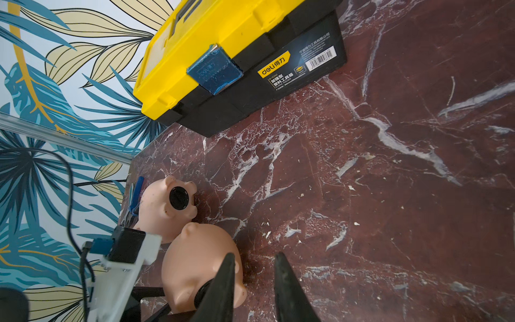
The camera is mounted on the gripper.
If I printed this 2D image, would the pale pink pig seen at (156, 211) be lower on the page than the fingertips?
Nope.
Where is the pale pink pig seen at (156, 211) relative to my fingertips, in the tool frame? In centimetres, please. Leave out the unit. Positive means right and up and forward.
[-17.8, -13.9, 19.0]
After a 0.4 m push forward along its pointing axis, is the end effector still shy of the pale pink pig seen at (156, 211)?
Nope.
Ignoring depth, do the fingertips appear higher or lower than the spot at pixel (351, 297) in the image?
Higher.
